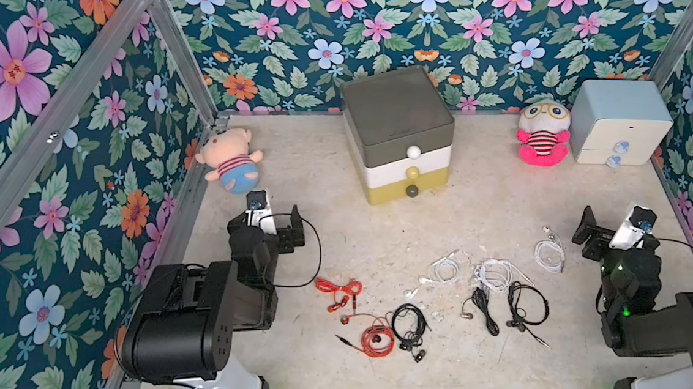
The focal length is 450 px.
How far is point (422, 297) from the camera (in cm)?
90.5
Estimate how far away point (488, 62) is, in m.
1.140
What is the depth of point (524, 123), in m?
1.155
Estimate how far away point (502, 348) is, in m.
0.844
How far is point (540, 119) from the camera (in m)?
1.117
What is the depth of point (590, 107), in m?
1.028
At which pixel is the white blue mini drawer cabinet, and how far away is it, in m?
(602, 123), 1.005 m
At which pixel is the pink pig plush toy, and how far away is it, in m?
(226, 150), 1.059 m
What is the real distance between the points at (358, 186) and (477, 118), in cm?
38.5
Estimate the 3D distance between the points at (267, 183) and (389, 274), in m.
0.385
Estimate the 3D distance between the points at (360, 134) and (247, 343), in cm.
45.4
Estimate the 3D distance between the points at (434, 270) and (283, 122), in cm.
58.6
